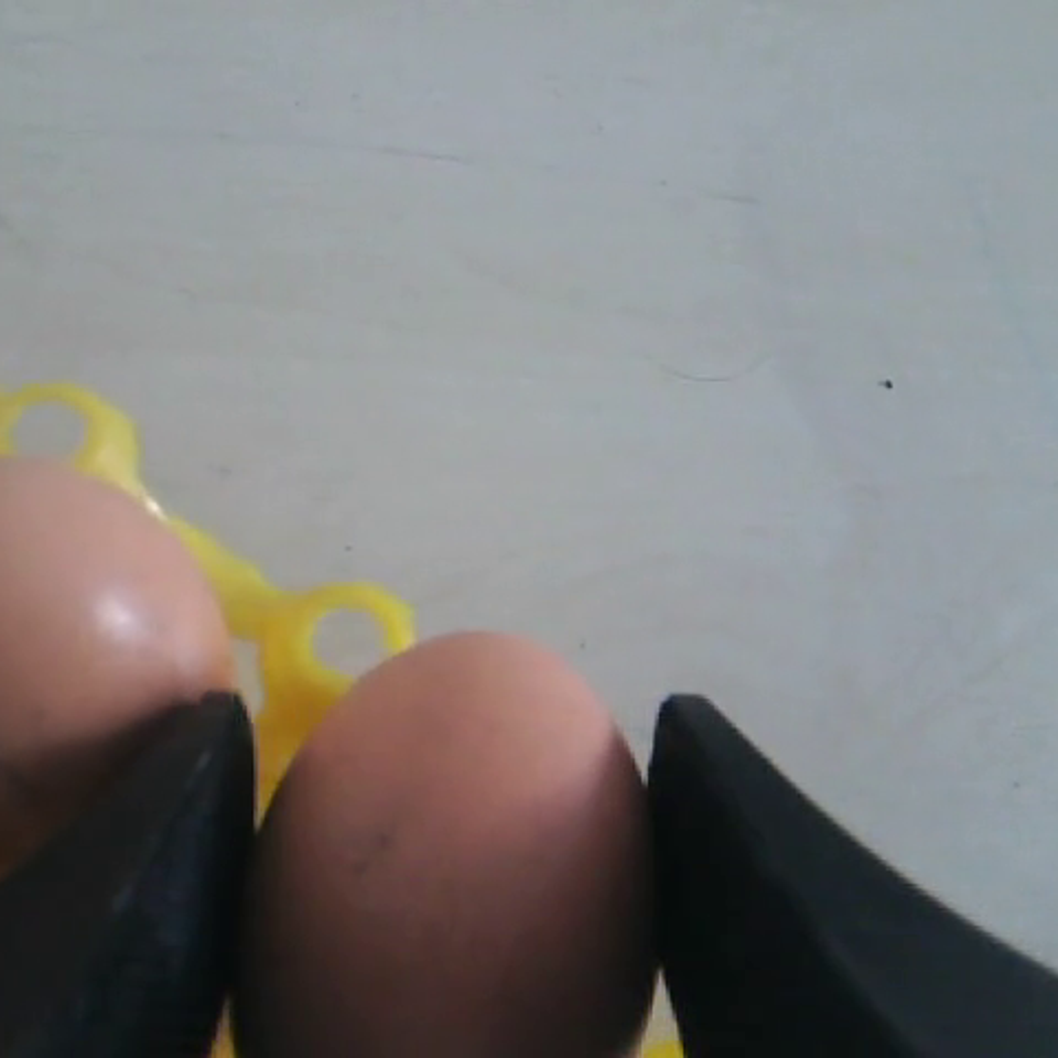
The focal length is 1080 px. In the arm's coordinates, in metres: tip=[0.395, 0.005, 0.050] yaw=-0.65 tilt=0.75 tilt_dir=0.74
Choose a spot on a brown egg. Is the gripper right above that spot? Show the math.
Brown egg: pixel (444, 862)
Where the gripper would land: (453, 769)
Offset right in the picture ≈ -0.006 m
Offset up in the picture ≈ -0.011 m
Picture right, in the arm's axes = (cos(yaw), sin(yaw)) = (cos(-0.65), sin(-0.65)) = (0.796, -0.605)
Picture up, in the arm's axes = (-sin(yaw), cos(yaw)) = (0.605, 0.796)
Move = offset right × picture right + offset up × picture up = -0.006 × (0.796, -0.605) + (-0.011) × (0.605, 0.796) = (-0.011, -0.005) m
Goal = tip + move = (0.395, 0.005) + (-0.011, -0.005) = (0.384, 0.000) m
Distance to move = √((-0.011)² + (-0.005)²) = 0.012 m
Lined up (within 0.02 m)? 0.012 < 0.02, so yes
